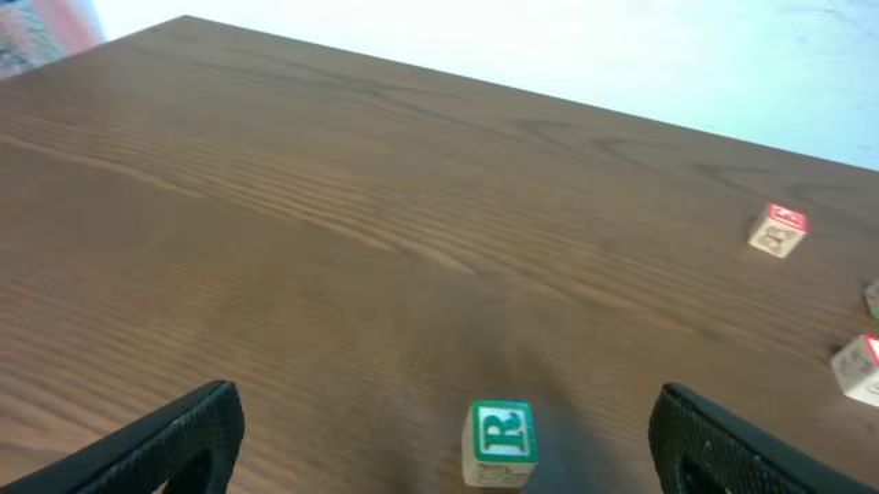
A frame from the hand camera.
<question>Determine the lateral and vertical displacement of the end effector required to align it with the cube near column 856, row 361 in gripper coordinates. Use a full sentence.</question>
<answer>It's 10.4 inches right and 4.6 inches down in the gripper's frame.</answer>
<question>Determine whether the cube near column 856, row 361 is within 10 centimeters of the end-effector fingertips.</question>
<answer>No.</answer>
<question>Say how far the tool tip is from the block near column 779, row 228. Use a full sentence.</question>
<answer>The distance separating the block near column 779, row 228 from the fingertips is 15.6 inches.</answer>
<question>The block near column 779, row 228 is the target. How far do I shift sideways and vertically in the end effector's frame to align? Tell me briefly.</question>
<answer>Shift 11.1 inches right and 3.0 inches down.</answer>
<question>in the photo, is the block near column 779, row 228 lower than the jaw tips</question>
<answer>No.</answer>
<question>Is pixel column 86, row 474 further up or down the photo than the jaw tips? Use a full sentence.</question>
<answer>In the photo, pixel column 86, row 474 appears further down.</answer>
